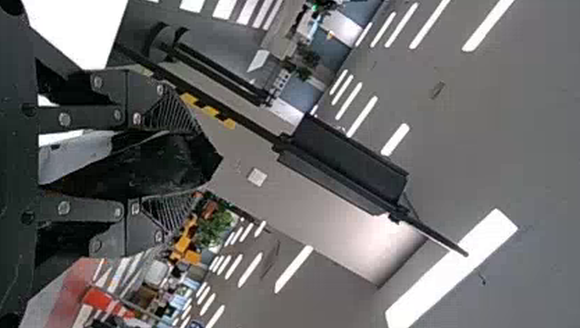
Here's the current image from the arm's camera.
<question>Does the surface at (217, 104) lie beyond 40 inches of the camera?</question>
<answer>yes</answer>
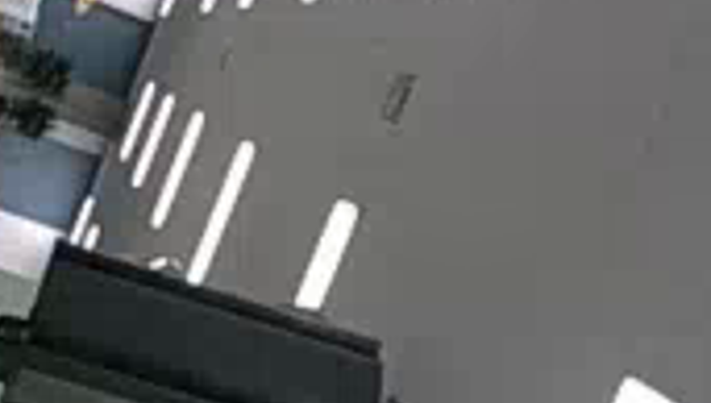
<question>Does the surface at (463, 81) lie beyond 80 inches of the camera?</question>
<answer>yes</answer>
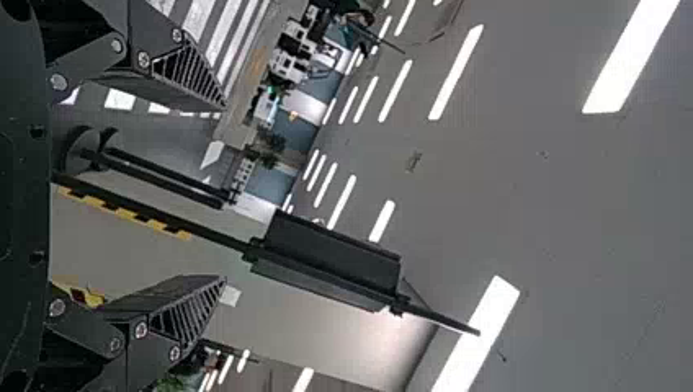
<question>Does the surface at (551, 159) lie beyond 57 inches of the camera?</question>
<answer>yes</answer>
